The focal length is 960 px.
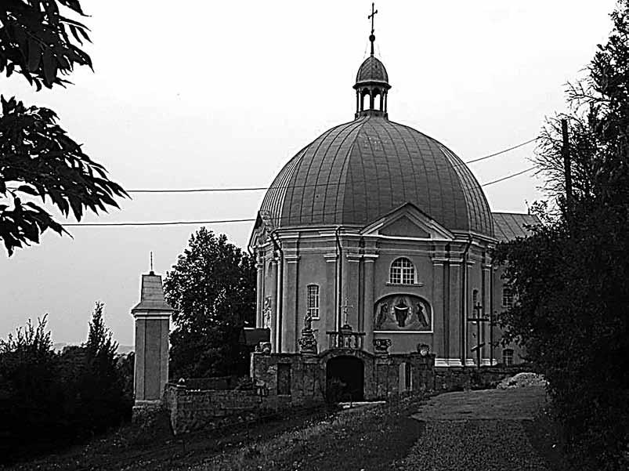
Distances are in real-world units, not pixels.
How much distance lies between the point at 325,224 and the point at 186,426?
15.6 m

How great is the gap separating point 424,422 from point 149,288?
60.1ft

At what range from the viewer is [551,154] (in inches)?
909

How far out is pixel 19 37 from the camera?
385cm

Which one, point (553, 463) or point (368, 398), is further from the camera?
point (368, 398)

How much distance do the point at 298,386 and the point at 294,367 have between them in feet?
2.41

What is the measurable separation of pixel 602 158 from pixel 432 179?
1327 inches

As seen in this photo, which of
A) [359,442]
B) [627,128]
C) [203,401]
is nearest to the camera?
[627,128]

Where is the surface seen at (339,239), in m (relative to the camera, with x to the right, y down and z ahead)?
(1.18, 0.18, 45.09)

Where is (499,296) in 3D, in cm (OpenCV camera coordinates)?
(995, 329, 5147)

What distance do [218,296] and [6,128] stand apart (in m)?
57.4

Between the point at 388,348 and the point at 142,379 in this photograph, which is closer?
the point at 142,379

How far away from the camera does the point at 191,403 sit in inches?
1293

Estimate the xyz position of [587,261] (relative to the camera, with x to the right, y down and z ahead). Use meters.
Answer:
(3.59, 0.34, 12.59)

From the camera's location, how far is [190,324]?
60.4 metres

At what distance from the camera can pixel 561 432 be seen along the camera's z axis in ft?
50.1

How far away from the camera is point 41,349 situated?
36.8 metres

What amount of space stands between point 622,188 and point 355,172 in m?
32.9

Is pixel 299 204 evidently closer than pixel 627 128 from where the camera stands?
No

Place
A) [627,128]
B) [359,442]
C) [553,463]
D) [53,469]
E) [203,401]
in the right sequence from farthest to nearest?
[203,401] > [53,469] > [359,442] > [553,463] > [627,128]

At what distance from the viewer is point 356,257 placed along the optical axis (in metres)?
44.9

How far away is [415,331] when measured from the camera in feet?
150

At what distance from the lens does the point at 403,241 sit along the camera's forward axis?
45.8 m
